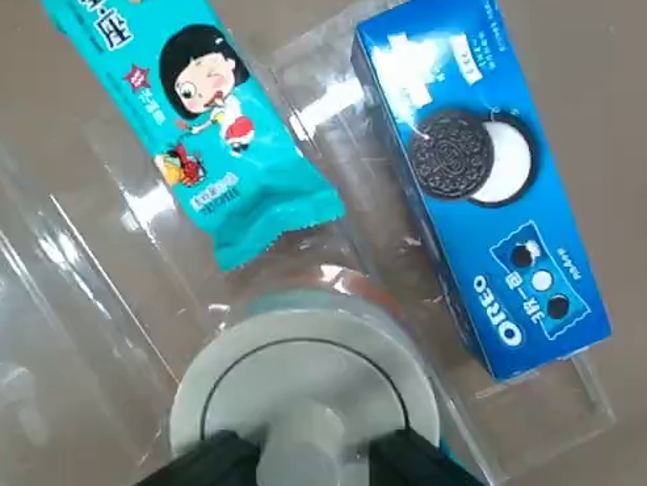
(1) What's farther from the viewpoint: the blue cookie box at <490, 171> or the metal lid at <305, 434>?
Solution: The blue cookie box.
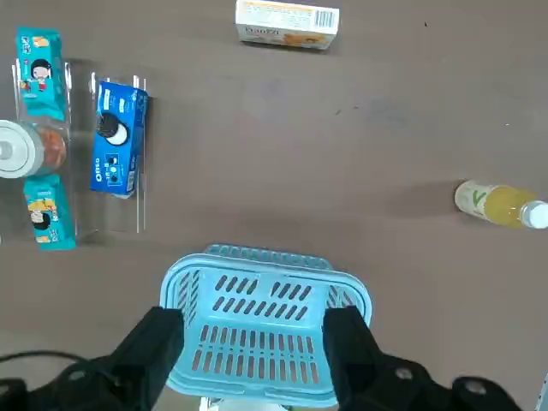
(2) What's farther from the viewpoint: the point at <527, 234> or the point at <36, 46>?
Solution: The point at <527, 234>.
